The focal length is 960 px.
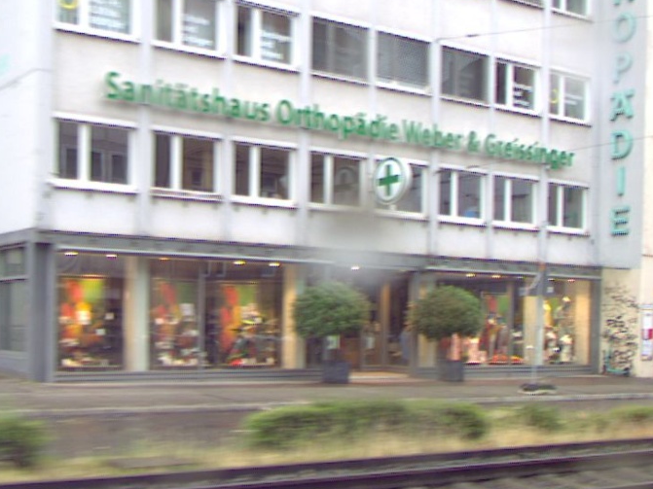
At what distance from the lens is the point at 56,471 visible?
321 inches

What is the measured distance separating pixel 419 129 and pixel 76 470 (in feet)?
67.5

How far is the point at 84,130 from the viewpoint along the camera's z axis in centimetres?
2124

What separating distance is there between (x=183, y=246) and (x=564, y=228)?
1436 centimetres

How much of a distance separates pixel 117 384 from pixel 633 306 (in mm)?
18437

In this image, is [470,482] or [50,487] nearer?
[50,487]

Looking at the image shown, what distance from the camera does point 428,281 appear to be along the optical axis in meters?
26.7

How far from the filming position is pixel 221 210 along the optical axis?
2346cm

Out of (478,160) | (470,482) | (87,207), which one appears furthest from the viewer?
(478,160)

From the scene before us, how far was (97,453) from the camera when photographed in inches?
353

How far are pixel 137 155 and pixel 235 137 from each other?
2.87 m

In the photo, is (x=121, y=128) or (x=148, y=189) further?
(x=121, y=128)

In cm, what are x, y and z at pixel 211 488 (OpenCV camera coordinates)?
(-99, 202, 807)

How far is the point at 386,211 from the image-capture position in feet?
88.4

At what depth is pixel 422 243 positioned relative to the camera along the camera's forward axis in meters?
27.8

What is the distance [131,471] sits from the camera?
8.38m

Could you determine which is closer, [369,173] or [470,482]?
[470,482]

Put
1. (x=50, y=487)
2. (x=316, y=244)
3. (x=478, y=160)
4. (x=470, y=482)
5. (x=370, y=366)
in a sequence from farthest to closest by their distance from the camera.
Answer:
(x=478, y=160) → (x=370, y=366) → (x=316, y=244) → (x=470, y=482) → (x=50, y=487)

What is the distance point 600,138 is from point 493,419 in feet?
72.6

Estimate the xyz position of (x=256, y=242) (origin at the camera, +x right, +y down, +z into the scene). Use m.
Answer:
(-1.79, -0.05, 23.87)

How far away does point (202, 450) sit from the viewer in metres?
9.46

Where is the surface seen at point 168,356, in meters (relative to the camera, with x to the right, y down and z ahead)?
(-3.77, 2.55, 22.42)

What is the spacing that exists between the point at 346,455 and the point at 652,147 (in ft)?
80.9
